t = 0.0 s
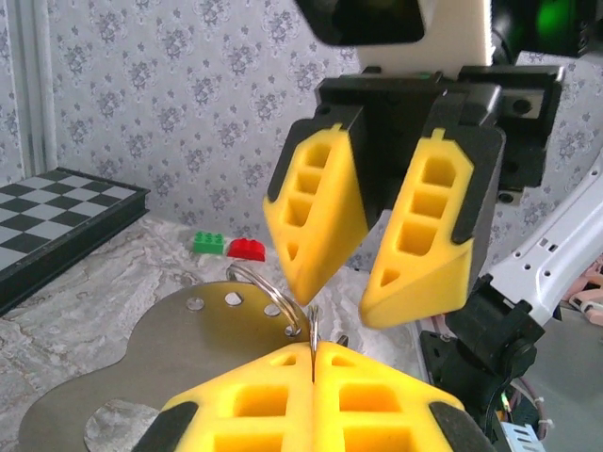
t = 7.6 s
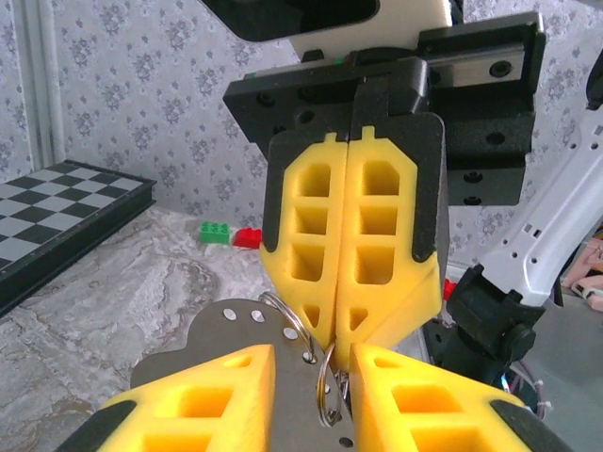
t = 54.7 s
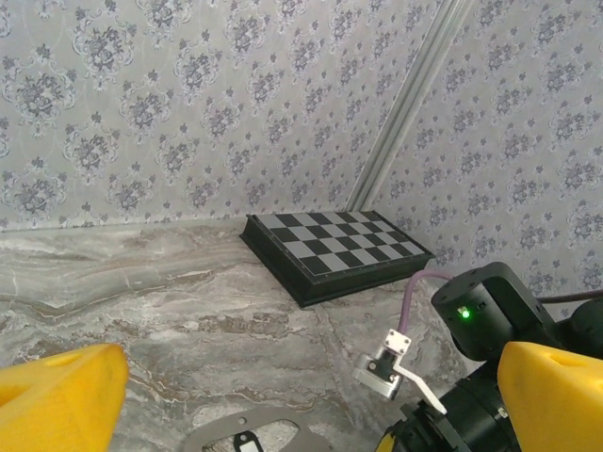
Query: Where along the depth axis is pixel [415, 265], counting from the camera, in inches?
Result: 28.1
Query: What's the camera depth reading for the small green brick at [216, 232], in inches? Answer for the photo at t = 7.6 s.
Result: 24.2
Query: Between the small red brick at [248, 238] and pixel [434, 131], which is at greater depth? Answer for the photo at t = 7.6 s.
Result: small red brick at [248, 238]
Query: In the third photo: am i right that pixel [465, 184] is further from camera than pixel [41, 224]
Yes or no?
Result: Yes
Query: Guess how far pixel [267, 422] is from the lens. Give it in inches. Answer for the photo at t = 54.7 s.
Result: 14.0
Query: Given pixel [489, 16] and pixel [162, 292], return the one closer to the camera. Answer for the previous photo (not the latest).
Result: pixel [162, 292]
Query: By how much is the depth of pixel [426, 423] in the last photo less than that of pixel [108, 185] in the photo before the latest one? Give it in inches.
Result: 13.1
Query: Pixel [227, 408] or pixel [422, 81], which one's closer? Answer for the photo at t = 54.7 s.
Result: pixel [227, 408]
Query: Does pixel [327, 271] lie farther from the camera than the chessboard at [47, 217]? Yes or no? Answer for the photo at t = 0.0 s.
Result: No
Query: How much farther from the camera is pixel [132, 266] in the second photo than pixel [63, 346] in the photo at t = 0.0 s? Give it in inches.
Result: 5.4
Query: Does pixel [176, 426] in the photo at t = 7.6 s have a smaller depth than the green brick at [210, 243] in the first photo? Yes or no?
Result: Yes
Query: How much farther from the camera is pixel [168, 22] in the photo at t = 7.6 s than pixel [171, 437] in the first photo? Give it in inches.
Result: 22.3
